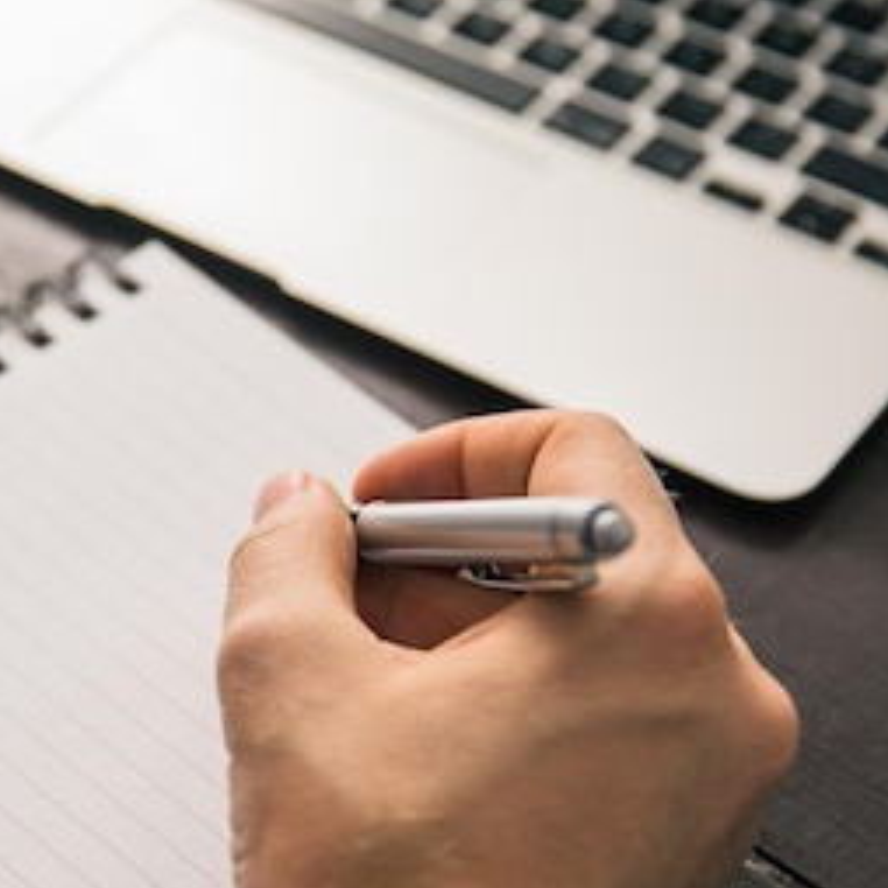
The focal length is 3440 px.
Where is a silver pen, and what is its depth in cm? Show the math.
Position in the image: (498, 540)
Edge pixels: (354, 529), (631, 543)
Apparent size = √((631 - 354)² + (543 - 529)²) = 277 px
Physical size ≈ 5.4 cm
Distance = focal length × physical size / apparent size = 3440 × 5.4 / 277 = 67.1 cm
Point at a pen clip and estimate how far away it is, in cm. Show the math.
Position in the image: (529, 575)
Edge pixels: (459, 575), (592, 575)
Apparent size = 592 - 459 = 133 px
Physical size ≈ 2.5 cm
Distance = focal length × physical size / apparent size = 3440 × 2.5 / 133 = 64.7 cm
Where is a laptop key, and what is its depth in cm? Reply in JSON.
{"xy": [389, 47], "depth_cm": 88.4}
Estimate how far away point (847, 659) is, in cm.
75.2
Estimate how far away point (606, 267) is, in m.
0.82
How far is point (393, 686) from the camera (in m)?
0.66
